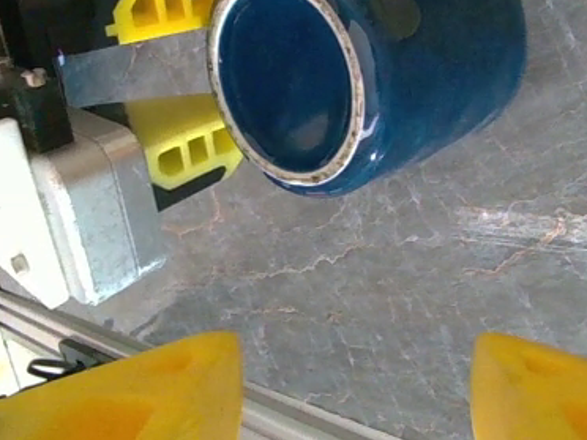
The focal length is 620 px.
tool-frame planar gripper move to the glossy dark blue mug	0.2cm to the right, then 1.7cm up
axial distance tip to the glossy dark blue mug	9.6cm
